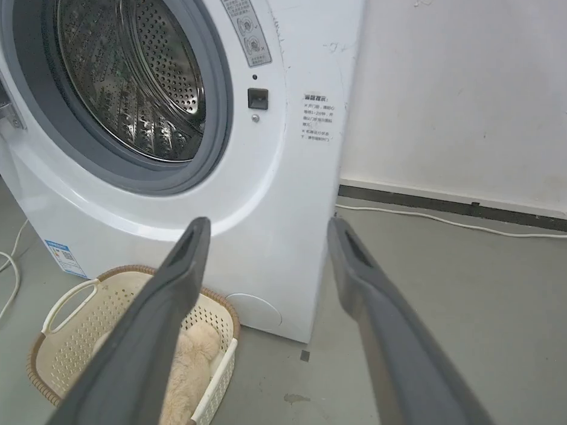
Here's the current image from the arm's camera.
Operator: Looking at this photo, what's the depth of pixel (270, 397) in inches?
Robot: 20.5 inches
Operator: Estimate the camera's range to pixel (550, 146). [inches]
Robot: 29.5 inches
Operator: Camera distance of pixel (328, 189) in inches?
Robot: 13.5 inches
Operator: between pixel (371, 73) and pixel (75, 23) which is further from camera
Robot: pixel (371, 73)
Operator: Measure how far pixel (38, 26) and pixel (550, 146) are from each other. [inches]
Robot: 42.2 inches
